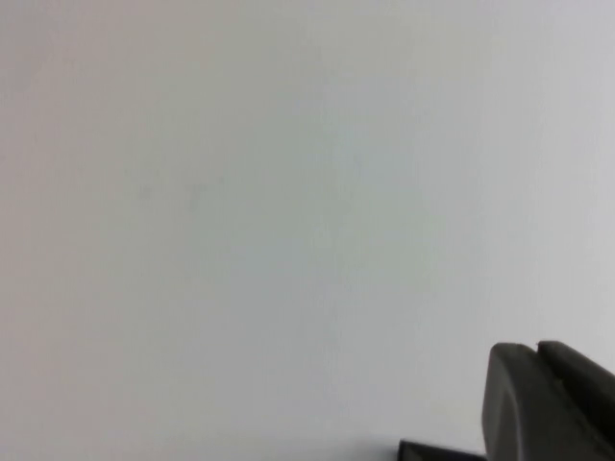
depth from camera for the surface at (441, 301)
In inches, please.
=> Approximately 23.5 inches
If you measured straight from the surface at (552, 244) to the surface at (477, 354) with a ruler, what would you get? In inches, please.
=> Approximately 5.4 inches
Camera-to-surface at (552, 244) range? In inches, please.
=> Approximately 23.7 inches
